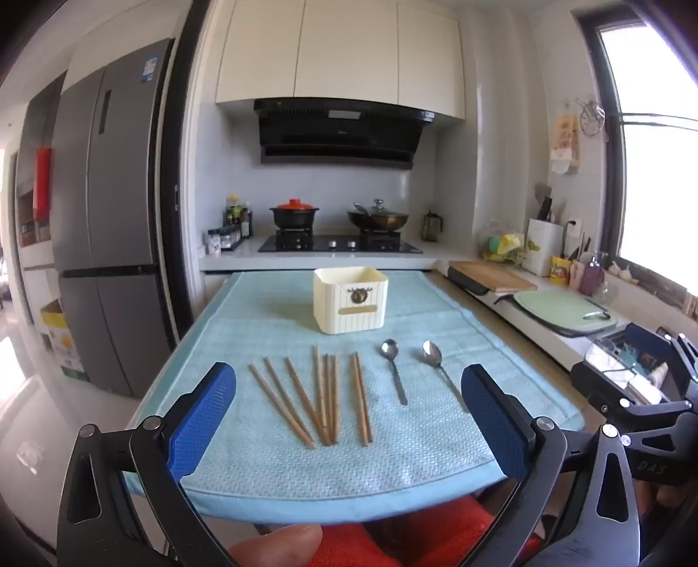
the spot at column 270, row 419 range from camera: 36.6 centimeters
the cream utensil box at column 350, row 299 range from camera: 60.3 centimeters
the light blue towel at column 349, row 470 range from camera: 28.6 centimeters
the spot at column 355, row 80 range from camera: 99.1 centimeters
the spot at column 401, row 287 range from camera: 95.2 centimeters
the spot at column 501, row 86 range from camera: 94.5 centimeters
